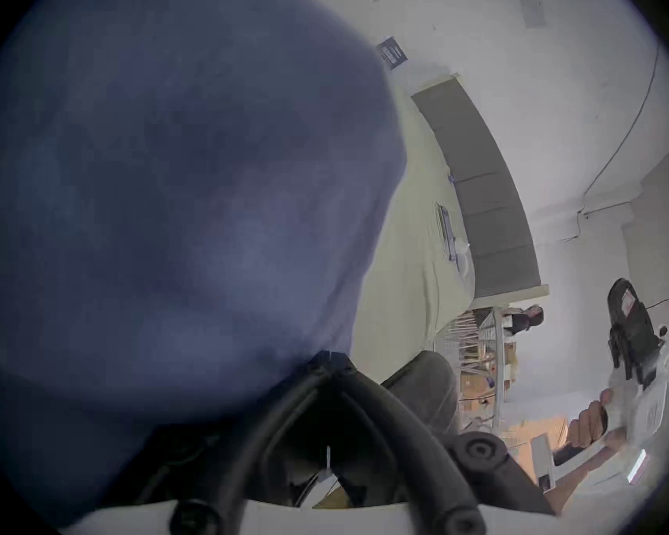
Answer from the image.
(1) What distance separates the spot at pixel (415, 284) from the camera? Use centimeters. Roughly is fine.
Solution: 31
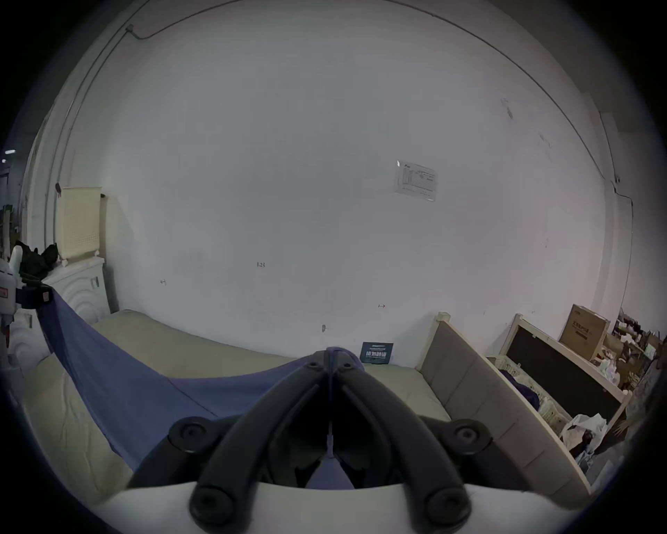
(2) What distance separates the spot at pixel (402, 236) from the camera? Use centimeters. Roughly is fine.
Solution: 90
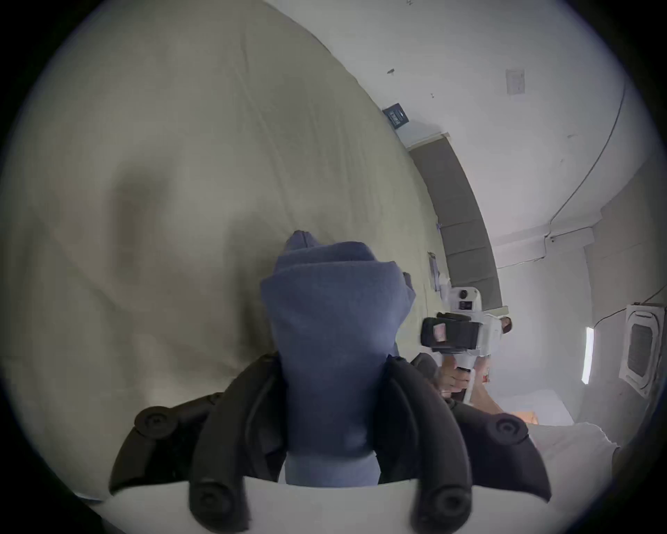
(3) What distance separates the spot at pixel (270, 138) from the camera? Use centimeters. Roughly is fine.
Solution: 15
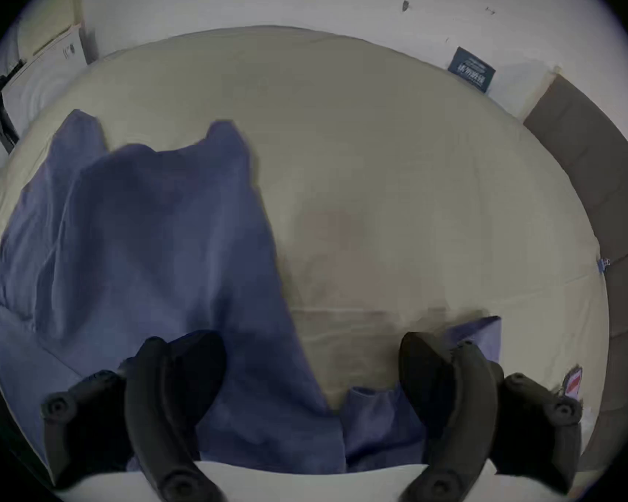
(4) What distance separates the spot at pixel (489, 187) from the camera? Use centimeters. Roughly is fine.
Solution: 17
